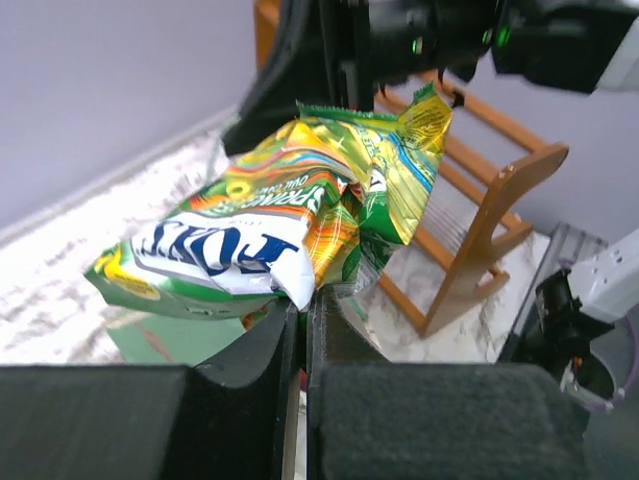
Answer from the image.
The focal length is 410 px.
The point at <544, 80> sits 27.7 centimeters from the camera.
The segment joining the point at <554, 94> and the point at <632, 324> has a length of 39.0 centimeters.
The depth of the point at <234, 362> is 7.9 centimeters.
